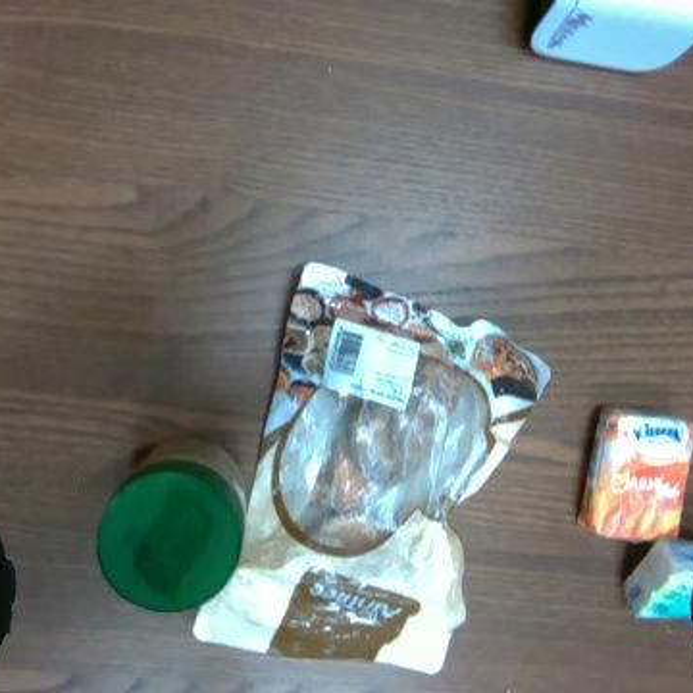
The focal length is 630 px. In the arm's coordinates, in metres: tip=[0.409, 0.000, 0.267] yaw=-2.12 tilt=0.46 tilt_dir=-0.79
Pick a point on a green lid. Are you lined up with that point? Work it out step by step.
Green lid: pixel (174, 516)
Going straight down, the gripper lands at: (262, 398)
Error right in the image ≈ -0.041 m
Error up in the image ≈ -0.045 m
Image right, in the arm's axes = (cos(yaw), sin(yaw)) = (cos(-2.12), sin(-2.12)) = (-0.522, -0.853)
Image up, in the arm's axes = (-sin(yaw), cos(yaw)) = (0.853, -0.522)
Move = error right * image right + error up * image up = -0.041 * (-0.522, -0.853) + (-0.045) * (0.853, -0.522) = (-0.017, 0.058) m
New position = tip + move = (0.409, 0.000) + (-0.017, 0.058) = (0.392, 0.058) m
Distance to move = sqrt((-0.017)^2 + 0.058^2) = 0.060 m
Lined up (within 0.02 m)? 0.060 >= 0.02, so no
